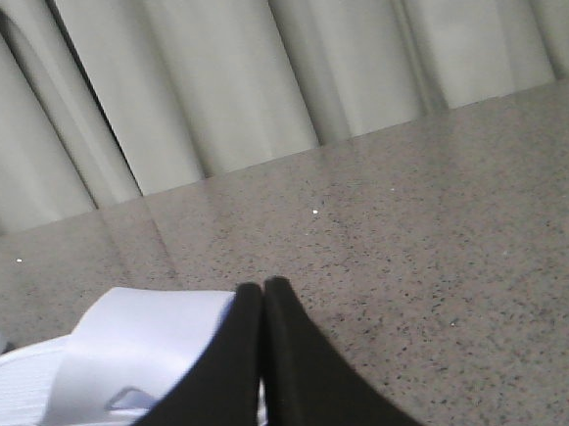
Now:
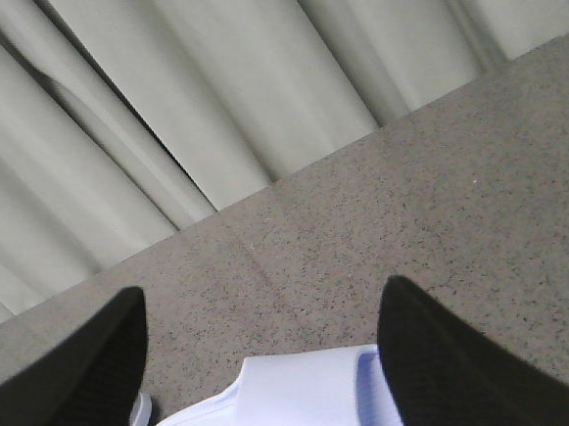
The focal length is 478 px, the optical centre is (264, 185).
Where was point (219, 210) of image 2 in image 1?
[145, 194]
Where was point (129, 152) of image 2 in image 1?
[67, 113]
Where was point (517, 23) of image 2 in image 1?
[462, 74]
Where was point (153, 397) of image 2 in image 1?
[10, 342]
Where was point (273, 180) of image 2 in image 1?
[207, 176]
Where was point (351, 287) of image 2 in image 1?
[250, 261]
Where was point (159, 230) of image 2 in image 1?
[77, 203]
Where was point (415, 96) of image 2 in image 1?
[359, 124]
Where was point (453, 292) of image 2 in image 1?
[346, 269]
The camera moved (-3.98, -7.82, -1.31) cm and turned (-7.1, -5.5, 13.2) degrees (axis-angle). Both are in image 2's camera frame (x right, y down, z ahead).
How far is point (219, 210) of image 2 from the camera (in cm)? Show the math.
Match in image 1: (145, 194)
Lens distortion: small
With the camera's turn undone = (145, 194) rotated by (7.1, 5.5, -13.2) degrees = (191, 157)
Shift in y = 157 − 210 = -53 px
Pixels from centre = 157 − 185 = -28 px
Depth = (focal length × move down − pixels from centre × move ahead) ÷ shift = (478 × (-7.82) − (-28) × (-1.31)) ÷ (-53) = (-3737.96 − 36.68) ÷ (-53) = -3774.64 ÷ (-53) = 71.2 cm
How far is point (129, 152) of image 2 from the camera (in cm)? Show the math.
Match in image 1: (67, 113)
Lens distortion: small
With the camera's turn undone = (67, 113) rotated by (7.1, 5.5, -13.2) degrees = (97, 97)
Shift in y = 97 − 152 = -55 px
Pixels from centre = 97 − 185 = -88 px
Depth = (focal length × move down − pixels from centre × move ahead) ÷ shift = (478 × (-7.82) − (-88) × (-1.31)) ÷ (-55) = (-3737.96 − 115.28) ÷ (-55) = -3853.24 ÷ (-55) = 70.1 cm
